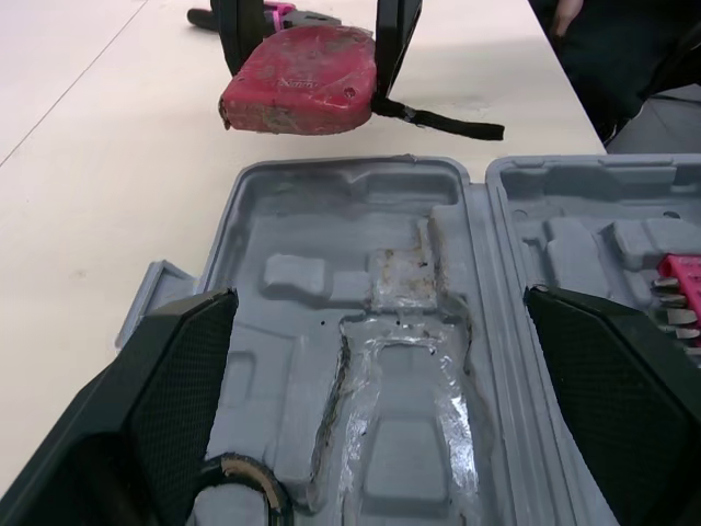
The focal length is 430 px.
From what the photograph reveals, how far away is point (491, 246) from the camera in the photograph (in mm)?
180

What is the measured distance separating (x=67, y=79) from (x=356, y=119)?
0.346 metres

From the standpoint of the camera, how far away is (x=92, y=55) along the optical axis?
1.314 ft

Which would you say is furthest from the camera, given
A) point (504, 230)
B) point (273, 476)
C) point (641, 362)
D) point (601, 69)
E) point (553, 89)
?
point (601, 69)

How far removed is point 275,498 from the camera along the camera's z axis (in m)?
0.132

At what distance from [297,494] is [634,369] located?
0.361ft

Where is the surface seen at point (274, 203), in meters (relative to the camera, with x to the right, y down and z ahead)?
(-0.039, -0.033, 0.229)

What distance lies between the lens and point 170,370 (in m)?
0.065

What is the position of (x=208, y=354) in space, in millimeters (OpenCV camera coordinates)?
(-26, 17, 81)

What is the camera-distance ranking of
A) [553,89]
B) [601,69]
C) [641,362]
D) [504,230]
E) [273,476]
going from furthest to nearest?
[601,69] → [553,89] → [504,230] → [273,476] → [641,362]

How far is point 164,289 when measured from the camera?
0.168 metres

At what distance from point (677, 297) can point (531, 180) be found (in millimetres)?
80

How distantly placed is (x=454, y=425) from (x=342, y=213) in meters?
0.118

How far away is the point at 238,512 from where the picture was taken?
0.136 meters

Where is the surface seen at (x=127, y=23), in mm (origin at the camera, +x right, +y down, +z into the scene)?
(-230, -252, 444)

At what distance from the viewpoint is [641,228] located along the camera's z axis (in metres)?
0.185

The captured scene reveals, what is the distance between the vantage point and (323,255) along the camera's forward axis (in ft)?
0.677

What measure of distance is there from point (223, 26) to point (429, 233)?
0.421 ft

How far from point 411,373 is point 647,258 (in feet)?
0.363

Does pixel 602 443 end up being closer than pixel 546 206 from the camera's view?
Yes

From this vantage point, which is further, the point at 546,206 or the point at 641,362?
the point at 546,206

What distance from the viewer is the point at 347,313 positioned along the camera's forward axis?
0.589 ft

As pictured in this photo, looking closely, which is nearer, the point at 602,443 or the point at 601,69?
the point at 602,443
